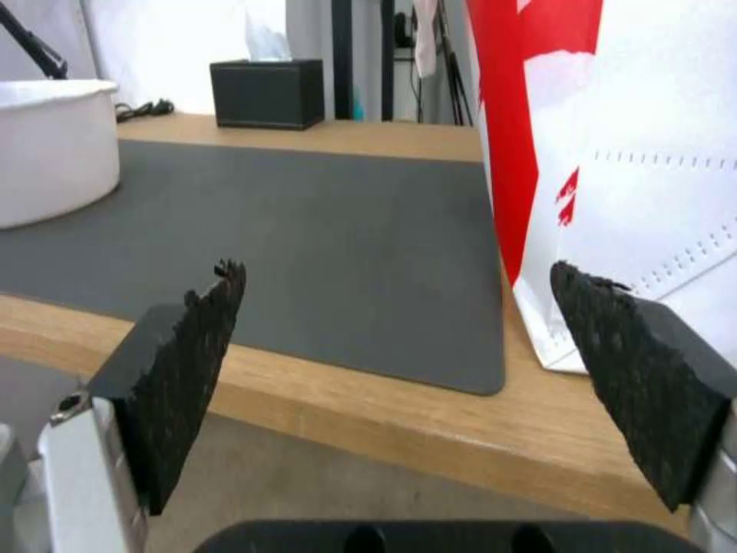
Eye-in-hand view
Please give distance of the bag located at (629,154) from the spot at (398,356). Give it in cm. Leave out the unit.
16.0
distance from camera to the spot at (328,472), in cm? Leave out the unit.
121.6
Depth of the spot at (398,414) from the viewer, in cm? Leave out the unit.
21.9
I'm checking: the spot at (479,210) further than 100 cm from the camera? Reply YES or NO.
NO.
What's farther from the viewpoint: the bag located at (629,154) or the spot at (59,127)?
spot at (59,127)
